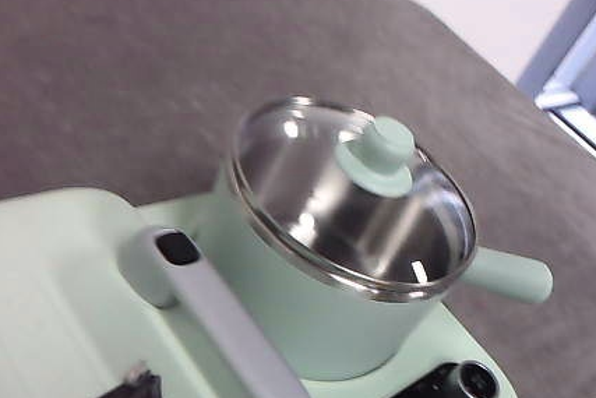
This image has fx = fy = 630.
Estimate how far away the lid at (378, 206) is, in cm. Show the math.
Actual size ≈ 14.9 cm
Edge pixels: (234, 155), (474, 241)
Size in the image = sqrt((474 - 234)^2 + (241 - 155)^2) = 255 px
Distance from the camera = focal length * actual size / size in the image = 630 * 14.9 / 255 = 36.8 cm
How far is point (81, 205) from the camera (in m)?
0.345
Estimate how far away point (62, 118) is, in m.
0.511
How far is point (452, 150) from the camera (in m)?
0.776
